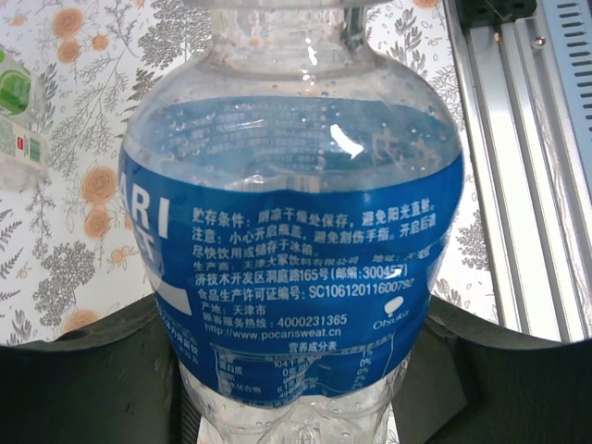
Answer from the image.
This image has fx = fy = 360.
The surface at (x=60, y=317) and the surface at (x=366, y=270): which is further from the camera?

The surface at (x=60, y=317) is the farther one.

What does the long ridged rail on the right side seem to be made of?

It seems to be made of silvery metal, perhaps aluminium.

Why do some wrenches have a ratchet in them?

A ratchet lets you keep turning a fastener by swinging the handle back and forth without lifting the tool off.

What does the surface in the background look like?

It is a white surface patterned with grey leafy sprigs and orange-brown flowers.

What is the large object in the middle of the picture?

It is a clear drink bottle with a blue label covered in white Chinese text.

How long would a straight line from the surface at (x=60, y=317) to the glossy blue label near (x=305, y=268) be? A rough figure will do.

My estimate is 0.38 m.

